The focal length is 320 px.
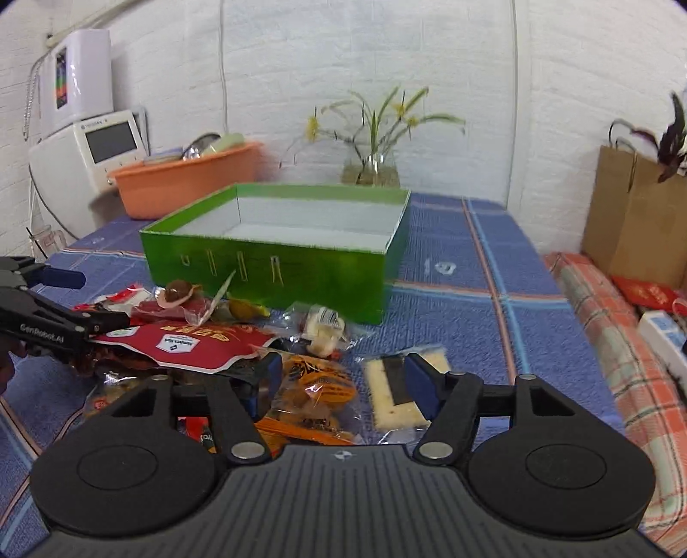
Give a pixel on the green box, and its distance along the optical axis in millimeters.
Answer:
(266, 266), 278 millimeters

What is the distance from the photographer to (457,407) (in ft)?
0.239

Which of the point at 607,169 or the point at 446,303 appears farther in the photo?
the point at 607,169

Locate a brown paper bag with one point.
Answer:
(635, 223)

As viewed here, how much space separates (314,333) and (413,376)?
0.120 m

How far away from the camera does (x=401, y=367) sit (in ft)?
0.698

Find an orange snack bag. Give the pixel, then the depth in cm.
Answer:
(317, 394), 16.4 cm

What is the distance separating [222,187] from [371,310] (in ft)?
1.413

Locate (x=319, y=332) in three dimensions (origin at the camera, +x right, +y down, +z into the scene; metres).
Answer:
(-0.018, 0.038, 0.223)

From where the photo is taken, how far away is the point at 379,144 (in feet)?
1.740

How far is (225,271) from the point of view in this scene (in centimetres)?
29.7

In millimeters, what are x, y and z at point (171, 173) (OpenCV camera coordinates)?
(-308, -186, 485)

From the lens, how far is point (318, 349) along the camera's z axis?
0.221m

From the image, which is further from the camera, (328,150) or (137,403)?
(328,150)

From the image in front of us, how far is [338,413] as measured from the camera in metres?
0.169

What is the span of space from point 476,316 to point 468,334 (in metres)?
0.030

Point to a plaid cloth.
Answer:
[618, 343]

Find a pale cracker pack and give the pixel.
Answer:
(399, 386)

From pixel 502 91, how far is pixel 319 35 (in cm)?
40.2

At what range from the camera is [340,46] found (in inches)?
21.55

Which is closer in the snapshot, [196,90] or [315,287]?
[315,287]

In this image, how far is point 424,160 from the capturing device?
2.076 ft
